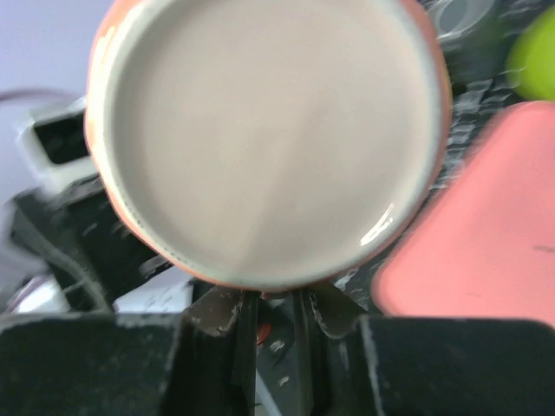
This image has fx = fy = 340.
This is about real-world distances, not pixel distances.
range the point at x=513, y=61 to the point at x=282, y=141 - 506 millimeters
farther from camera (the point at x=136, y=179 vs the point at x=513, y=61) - the point at x=513, y=61
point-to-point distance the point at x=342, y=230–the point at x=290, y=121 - 29 millimeters
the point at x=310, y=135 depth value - 71 millimeters
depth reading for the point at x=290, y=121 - 70 millimeters
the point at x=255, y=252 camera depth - 82 millimeters
